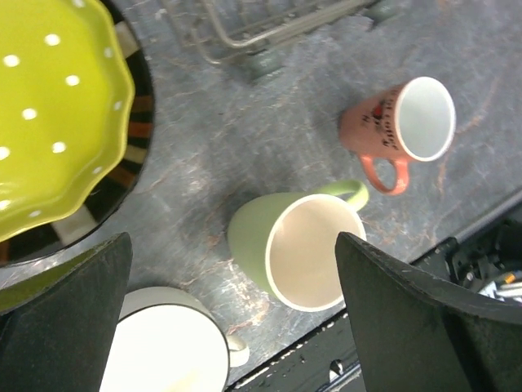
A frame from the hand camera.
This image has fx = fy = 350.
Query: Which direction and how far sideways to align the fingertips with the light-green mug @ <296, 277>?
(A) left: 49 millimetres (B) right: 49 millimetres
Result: B
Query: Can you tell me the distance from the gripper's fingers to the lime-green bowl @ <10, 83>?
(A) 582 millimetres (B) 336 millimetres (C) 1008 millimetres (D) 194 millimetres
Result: D
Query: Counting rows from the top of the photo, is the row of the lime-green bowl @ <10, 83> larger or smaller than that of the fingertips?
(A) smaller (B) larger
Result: A
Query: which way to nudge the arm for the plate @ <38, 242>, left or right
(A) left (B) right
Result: A
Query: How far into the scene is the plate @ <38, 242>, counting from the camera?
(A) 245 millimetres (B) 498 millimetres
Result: A
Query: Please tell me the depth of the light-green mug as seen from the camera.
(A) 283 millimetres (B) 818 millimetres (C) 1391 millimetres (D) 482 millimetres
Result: A
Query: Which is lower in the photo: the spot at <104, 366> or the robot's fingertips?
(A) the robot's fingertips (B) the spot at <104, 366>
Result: B
